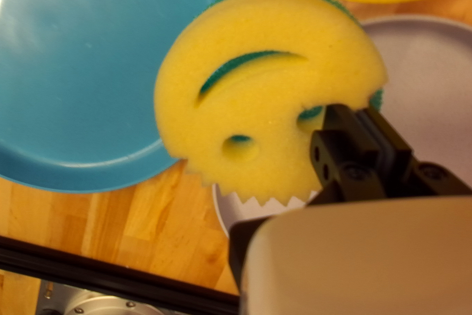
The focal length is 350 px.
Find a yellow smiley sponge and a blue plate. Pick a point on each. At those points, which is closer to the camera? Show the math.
Yellow smiley sponge: pixel (272, 57), depth ≈ 14.1 cm
Blue plate: pixel (33, 36), depth ≈ 25.3 cm
Comparison: 14.1 < 25.3
Closer: yellow smiley sponge
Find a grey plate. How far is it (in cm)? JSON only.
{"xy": [455, 90], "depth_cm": 26.4}
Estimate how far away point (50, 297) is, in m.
0.367
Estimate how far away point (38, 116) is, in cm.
28.1
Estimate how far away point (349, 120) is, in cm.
13.3
